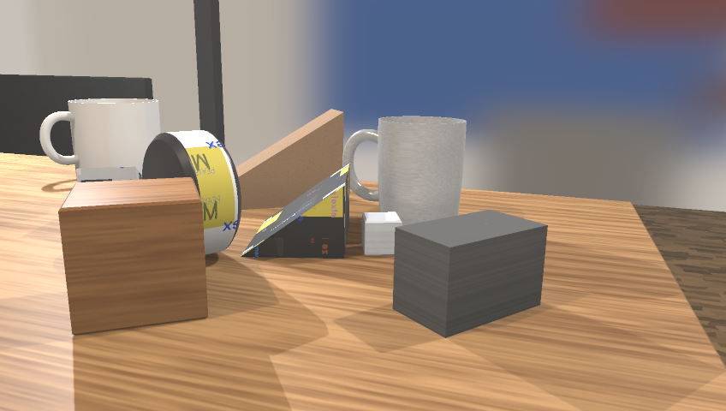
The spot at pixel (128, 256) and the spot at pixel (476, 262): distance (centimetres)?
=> Around 16.9 cm
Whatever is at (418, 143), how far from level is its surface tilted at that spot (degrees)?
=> Around 90°
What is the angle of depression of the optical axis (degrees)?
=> Around 14°
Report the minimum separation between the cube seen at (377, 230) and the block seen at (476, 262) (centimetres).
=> Around 6.8 cm
